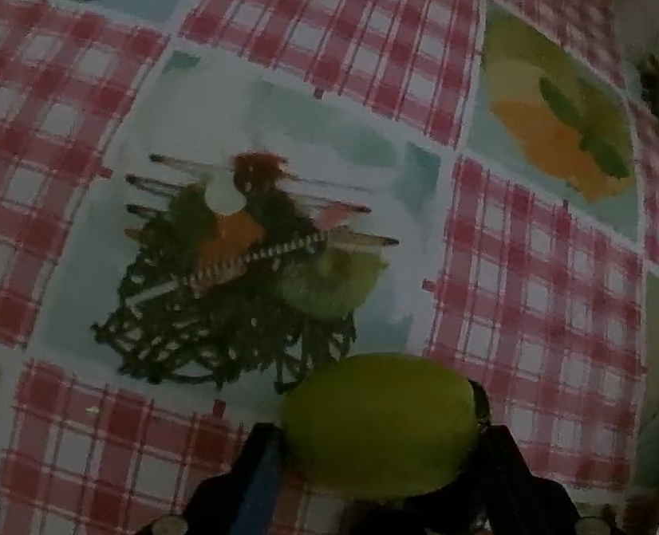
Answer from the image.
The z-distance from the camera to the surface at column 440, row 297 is 173 mm.
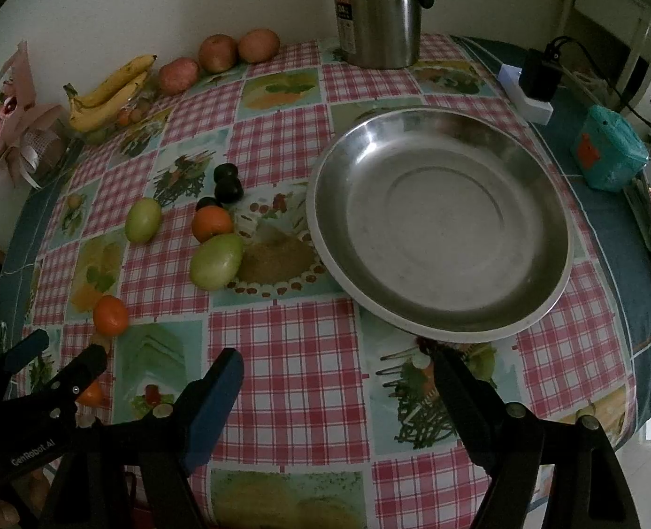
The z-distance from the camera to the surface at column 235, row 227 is 265 mm.
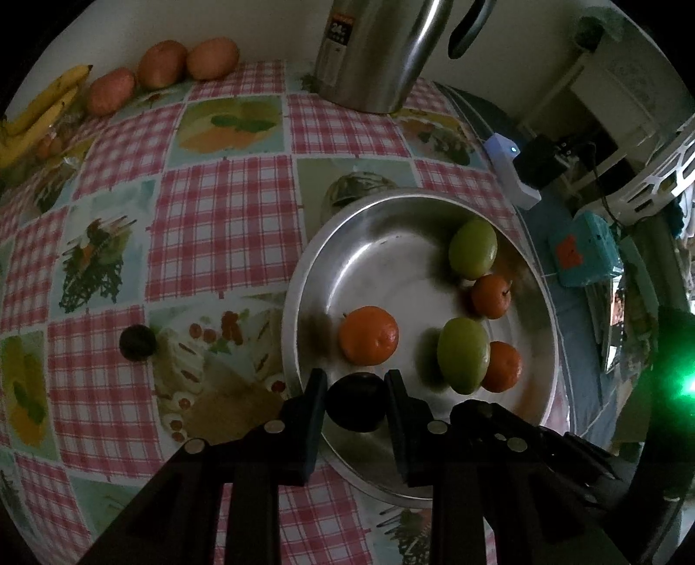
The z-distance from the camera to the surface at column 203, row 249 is 169 mm.
